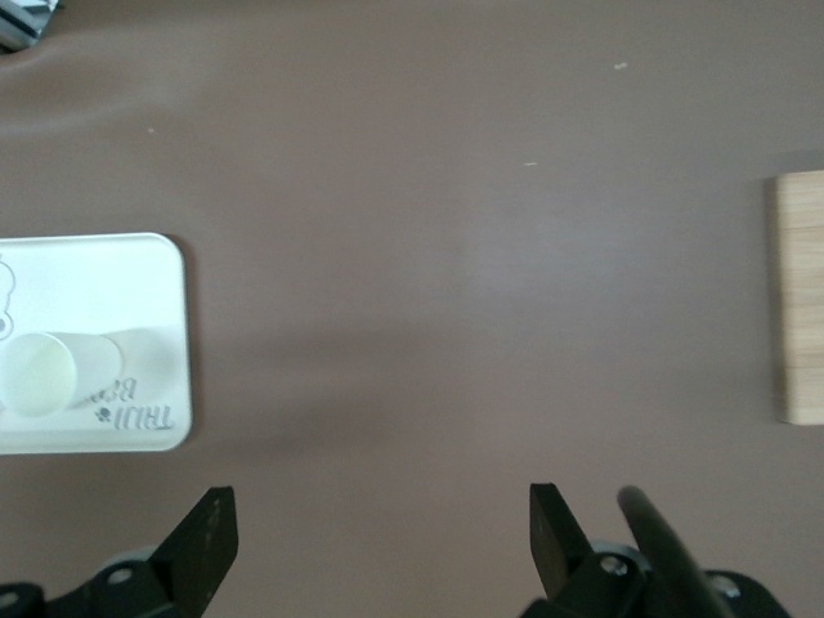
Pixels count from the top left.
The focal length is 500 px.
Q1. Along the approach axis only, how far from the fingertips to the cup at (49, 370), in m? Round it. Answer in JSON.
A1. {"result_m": 0.29}

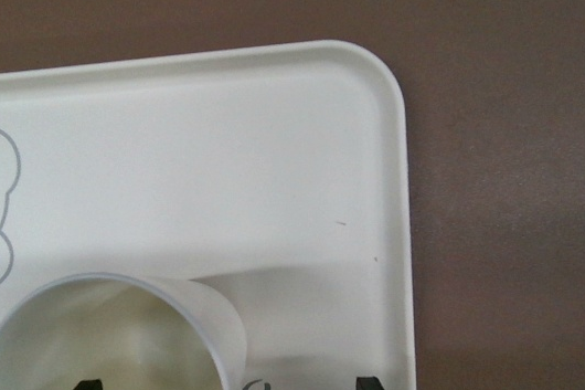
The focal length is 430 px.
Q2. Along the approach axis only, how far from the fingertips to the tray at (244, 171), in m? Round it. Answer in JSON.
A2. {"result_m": 0.04}

